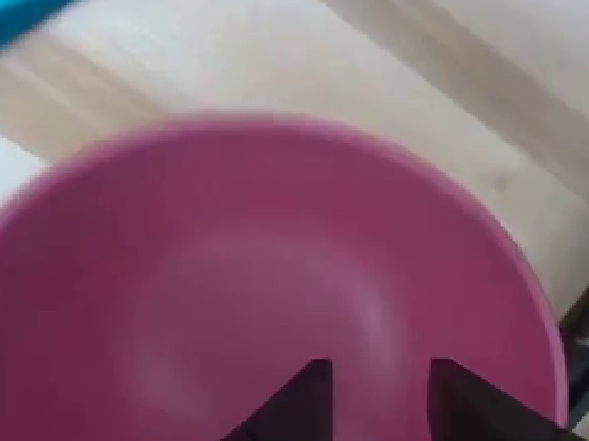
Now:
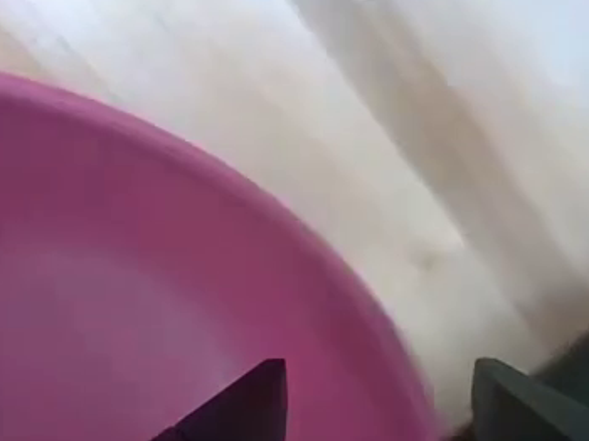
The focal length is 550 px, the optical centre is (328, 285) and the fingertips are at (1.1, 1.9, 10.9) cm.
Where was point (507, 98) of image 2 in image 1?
[527, 33]
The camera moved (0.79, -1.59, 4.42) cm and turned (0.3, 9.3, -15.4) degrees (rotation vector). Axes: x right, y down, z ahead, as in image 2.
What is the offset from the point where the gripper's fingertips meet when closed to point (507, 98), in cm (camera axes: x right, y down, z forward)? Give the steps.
Same point in image 1: (527, 33)
Lens distortion: small, but the parallax is too slight for a reliable depth
Depth by eye ≈ 15.4 cm
Right of the camera = (x - centre x) × depth / focal length = (507 - 328) × 15.4 / 550 = 5.0 cm
Down from the camera = (y - centre y) × depth / focal length = (98 - 285) × 15.4 / 550 = -5.2 cm
Offset = (right, down, depth) - fingertips = (5.0, -5.2, 15.4) - (1.1, 1.9, 10.9) = (3.9, -7.1, 4.5) cm
Would closing now pinch that exact spot? no
